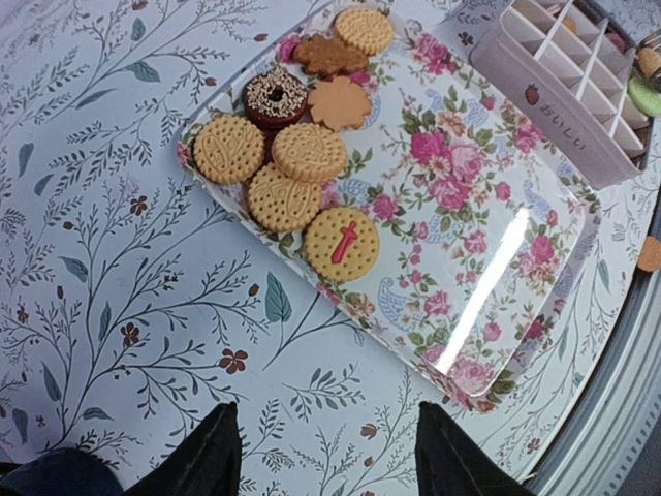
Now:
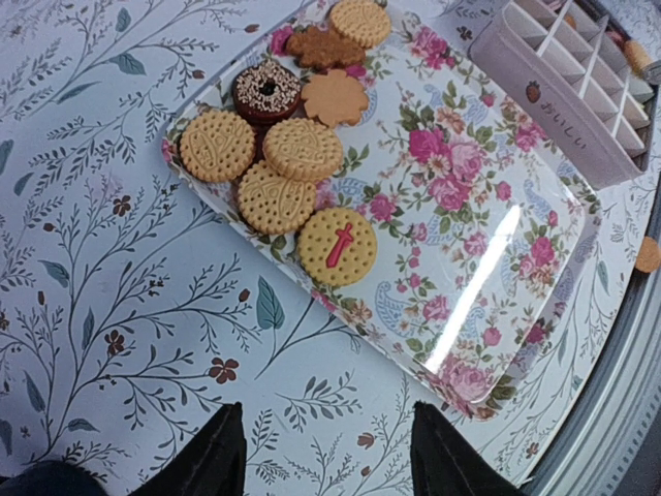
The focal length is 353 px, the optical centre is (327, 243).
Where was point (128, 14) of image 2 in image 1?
[143, 24]
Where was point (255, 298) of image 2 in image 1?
[264, 292]
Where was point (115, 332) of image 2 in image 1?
[130, 324]
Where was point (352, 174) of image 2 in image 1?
[356, 175]
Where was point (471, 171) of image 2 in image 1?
[471, 172]
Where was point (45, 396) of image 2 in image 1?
[62, 386]
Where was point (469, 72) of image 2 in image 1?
[469, 77]
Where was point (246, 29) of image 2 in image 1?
[255, 38]
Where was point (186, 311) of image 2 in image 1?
[199, 304]
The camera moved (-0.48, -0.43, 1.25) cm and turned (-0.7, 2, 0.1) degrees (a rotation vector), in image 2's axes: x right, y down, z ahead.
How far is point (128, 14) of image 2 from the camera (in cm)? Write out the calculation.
Same point in image 1: (143, 24)
Lens distortion: too large to triangulate
Estimated depth ~ 22.2 cm
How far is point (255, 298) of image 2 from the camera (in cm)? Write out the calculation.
Same point in image 1: (264, 292)
Lens distortion: small
Corrected for the turn = (264, 292) rotated by (0.7, -2, -0.1) degrees = (251, 288)
Shift in y = 288 - 298 = -10 px
Pixels from centre = 288 - 243 = 45 px
Depth = (focal length * move down - pixels from centre * move ahead) / shift = (353 * (-0.43) - 45 * 1.25) / (-10) = (-151.79 - 56.25) / (-10) = -208.04 / (-10) = 20.8 cm
